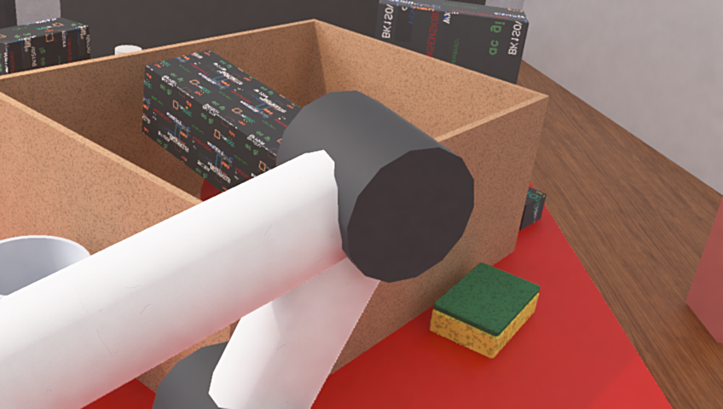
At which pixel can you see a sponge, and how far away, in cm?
(484, 309), 67.5 cm

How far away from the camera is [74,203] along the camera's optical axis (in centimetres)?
57.6

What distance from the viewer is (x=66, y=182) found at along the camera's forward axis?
575 mm

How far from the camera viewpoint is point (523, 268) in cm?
80.2

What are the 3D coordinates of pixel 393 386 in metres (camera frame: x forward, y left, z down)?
(0.618, -0.025, 0.140)

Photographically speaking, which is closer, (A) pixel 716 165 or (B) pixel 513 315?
(B) pixel 513 315

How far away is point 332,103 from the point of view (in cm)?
38.6

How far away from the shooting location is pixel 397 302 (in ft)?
2.190

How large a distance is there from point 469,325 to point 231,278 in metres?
0.373

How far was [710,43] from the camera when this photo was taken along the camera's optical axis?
10.834 ft

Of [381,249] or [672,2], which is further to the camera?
[672,2]

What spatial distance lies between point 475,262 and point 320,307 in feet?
1.348

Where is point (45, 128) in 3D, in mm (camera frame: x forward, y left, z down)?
(571, 225, -54)

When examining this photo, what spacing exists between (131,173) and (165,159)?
11.51 inches

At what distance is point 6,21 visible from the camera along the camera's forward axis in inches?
89.14

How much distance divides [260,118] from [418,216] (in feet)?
1.034

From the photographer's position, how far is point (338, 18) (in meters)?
1.287

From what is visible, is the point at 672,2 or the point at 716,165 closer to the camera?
the point at 716,165
